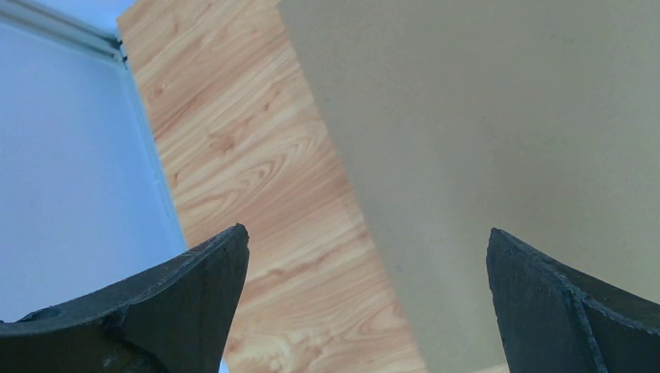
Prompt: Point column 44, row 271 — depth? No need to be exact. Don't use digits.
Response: Forty-five centimetres

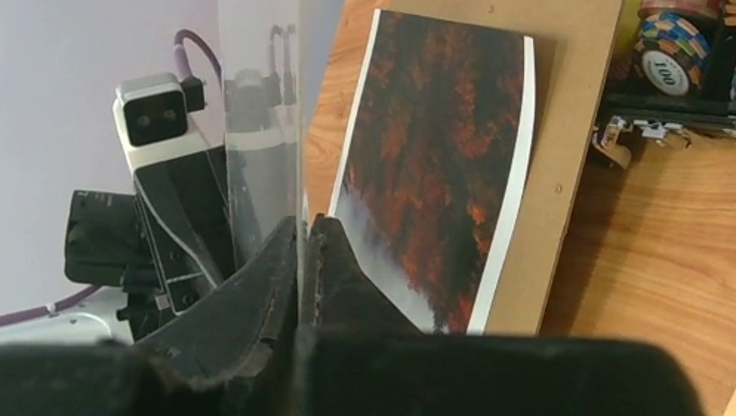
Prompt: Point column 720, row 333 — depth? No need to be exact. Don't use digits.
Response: Thirty centimetres

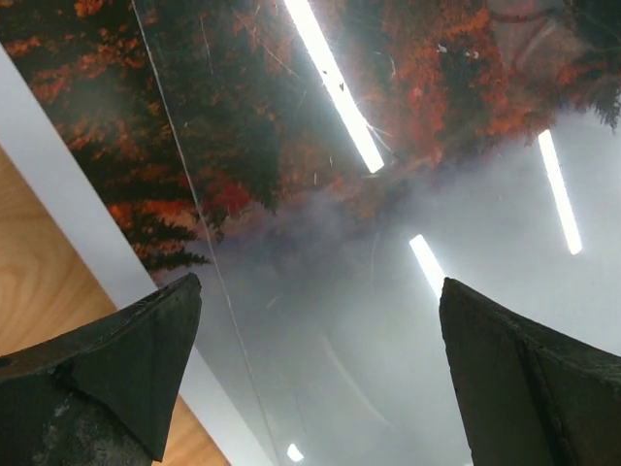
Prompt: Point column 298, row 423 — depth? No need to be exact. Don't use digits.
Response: Twenty-one centimetres

